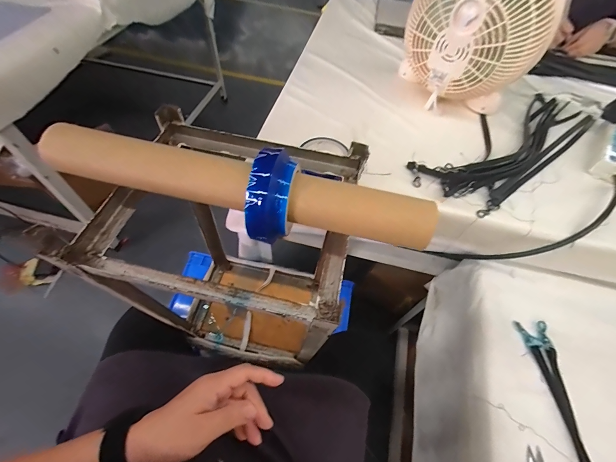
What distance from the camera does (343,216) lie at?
0.346 m

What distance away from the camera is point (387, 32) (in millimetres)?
907

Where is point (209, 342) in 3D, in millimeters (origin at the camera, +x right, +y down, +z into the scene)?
(-257, 290, 733)

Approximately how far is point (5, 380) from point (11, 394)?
104mm

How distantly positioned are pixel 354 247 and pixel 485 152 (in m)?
0.351

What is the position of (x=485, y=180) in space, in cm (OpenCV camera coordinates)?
(33.2, -9.5, 53.0)

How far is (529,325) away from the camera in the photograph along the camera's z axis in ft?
1.731

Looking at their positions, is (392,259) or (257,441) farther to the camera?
(392,259)

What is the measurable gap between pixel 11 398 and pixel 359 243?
206.9cm

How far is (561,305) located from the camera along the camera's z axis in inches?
22.30

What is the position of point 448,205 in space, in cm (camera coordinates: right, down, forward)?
(25.3, -4.7, 50.9)

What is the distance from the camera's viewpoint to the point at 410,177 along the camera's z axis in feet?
1.782

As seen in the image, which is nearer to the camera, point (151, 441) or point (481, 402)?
point (151, 441)

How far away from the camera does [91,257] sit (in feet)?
1.166

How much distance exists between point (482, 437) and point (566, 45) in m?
1.227

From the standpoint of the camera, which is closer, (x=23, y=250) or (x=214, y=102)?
(x=23, y=250)

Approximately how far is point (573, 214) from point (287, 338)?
69.6 centimetres

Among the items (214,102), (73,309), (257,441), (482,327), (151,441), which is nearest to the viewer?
(151,441)

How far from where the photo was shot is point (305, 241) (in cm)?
77.1

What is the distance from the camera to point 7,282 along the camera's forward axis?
123.6 cm

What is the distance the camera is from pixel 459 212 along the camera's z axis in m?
0.505

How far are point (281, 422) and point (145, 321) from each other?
1.260ft

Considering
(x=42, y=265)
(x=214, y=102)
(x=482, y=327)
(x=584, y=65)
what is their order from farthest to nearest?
(x=214, y=102), (x=42, y=265), (x=584, y=65), (x=482, y=327)
